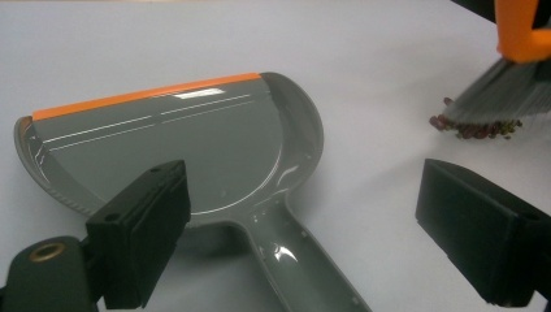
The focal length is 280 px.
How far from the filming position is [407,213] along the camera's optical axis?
0.196 meters

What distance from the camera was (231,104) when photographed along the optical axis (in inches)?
9.14

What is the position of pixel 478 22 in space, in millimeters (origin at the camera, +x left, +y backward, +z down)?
(-382, -526, -251)

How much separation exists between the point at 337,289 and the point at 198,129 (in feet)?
0.475

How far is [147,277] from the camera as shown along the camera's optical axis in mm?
66

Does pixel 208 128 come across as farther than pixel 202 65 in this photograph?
No

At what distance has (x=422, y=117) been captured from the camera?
279mm

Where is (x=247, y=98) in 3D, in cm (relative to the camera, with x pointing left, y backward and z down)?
(2.4, -24.0, -4.9)

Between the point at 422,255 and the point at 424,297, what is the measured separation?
0.026 meters

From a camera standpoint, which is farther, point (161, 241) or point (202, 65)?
point (202, 65)

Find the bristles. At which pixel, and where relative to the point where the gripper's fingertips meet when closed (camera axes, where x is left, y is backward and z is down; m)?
[500, 99], offset (-0.181, -0.123, -0.056)

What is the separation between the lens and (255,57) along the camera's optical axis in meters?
0.297

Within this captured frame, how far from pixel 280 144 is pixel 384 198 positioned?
8.5 cm

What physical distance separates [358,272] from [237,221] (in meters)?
0.075

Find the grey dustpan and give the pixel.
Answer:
[176,148]

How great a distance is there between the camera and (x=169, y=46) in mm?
282

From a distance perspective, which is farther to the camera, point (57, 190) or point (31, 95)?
point (31, 95)

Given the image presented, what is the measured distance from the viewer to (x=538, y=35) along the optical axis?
0.203 metres

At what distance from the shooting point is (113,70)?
242 mm
